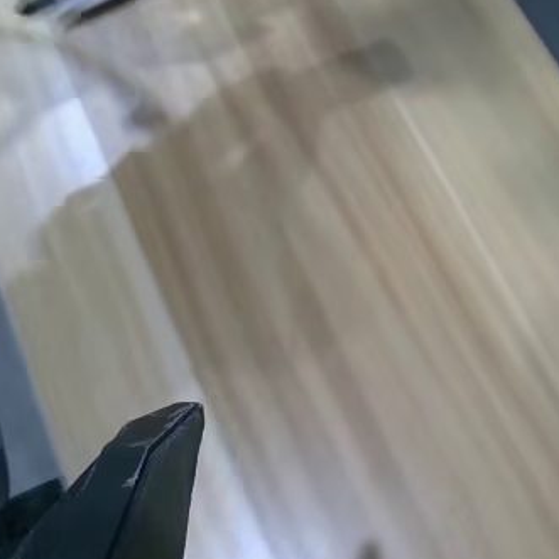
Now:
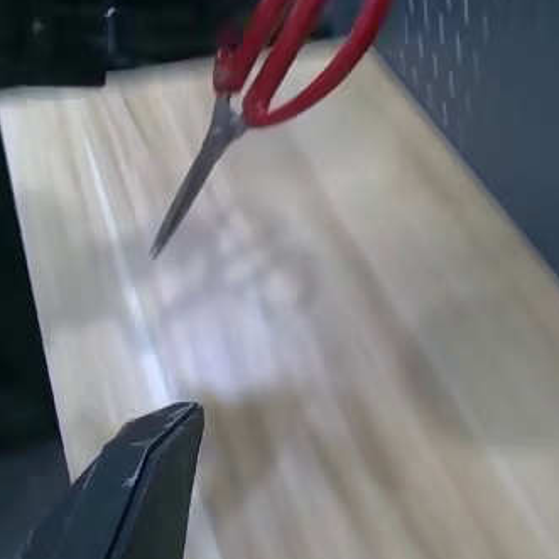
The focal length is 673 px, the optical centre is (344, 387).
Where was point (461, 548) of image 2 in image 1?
[361, 183]
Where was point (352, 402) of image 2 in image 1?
[252, 38]
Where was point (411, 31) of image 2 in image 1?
out of view
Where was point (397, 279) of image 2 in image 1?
out of view
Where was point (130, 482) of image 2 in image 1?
on the gripper
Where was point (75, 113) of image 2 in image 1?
out of view
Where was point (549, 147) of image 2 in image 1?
out of view
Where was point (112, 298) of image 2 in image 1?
out of view
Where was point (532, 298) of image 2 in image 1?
out of view
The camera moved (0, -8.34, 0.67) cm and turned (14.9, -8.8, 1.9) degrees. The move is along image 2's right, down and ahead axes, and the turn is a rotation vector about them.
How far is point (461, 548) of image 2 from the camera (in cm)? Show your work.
Match in image 1: (361, 183)
Lens distortion: small
With the camera's turn undone = (361, 183) rotated by (-14.9, 8.8, -1.9) degrees = (459, 360)
Disparity in y = 360 - 548 = -188 px
Pixels from centre = 360 - 387 = -27 px
Depth = (focal length × move down - pixels from centre × move ahead) / disparity = (673 × (-8.34) - (-27) × 0.67) / (-188) = (-5612.82 - (-18.09)) / (-188) = -5594.73 / (-188) = 29.8 cm
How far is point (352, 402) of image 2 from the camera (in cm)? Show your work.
Match in image 1: (252, 38)
Lens distortion: small
With the camera's turn undone = (252, 38) rotated by (-14.9, 8.8, -1.9) degrees = (352, 241)
Disparity in y = 241 - 402 = -161 px
Pixels from centre = 241 - 387 = -146 px
Depth = (focal length × move down - pixels from centre × move ahead) / disparity = (673 × (-8.34) - (-146) × 0.67) / (-161) = (-5612.82 - (-97.82)) / (-161) = -5515 / (-161) = 34.3 cm
